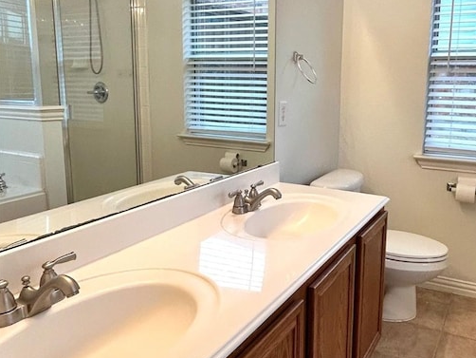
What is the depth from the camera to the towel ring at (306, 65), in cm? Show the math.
Edges: (294, 51), (316, 83)
True size across the view ≈ 20.3 cm
Size in pixels = √((316 − 294)² + (83 − 51)²) = 39 px
Focal length ≈ 430 px
Distance from the camera = focal length × true size ÷ size in pixels = 430 × 20.3 ÷ 39 = 223.8 cm
